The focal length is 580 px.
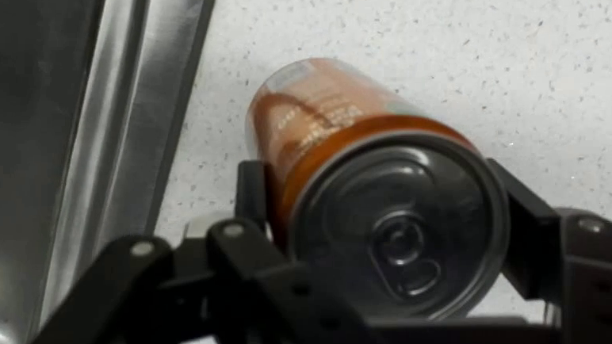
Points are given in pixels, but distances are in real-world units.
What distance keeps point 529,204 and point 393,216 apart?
1.23 inches

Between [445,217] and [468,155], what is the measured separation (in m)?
0.02

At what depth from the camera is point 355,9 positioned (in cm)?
31.2

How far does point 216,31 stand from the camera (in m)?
0.30

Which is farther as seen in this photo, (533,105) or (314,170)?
(533,105)

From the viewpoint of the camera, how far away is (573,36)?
34.1 centimetres

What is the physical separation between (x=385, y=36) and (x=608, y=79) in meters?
0.14

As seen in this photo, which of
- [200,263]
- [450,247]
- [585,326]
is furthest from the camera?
[450,247]

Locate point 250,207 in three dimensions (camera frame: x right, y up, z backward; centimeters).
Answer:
(-1.3, -0.8, -13.8)

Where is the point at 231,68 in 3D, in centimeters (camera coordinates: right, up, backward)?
(-4.1, 5.7, -31.4)

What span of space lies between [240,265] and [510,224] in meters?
0.07

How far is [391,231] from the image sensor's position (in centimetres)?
14.9

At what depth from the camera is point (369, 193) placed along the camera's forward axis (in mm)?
145

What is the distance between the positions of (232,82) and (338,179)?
189 mm

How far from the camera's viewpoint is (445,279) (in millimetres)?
153

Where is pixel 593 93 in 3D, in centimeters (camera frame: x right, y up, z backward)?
(17.1, 4.7, -36.1)

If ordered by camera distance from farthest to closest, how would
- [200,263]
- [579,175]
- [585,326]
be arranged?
1. [579,175]
2. [200,263]
3. [585,326]

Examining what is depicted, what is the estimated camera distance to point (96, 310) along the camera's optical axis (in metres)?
0.10

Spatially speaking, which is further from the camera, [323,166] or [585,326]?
[323,166]

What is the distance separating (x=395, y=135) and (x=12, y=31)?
0.999 ft

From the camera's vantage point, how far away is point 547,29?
0.34m

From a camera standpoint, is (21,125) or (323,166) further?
(21,125)

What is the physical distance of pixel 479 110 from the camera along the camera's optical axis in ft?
1.17
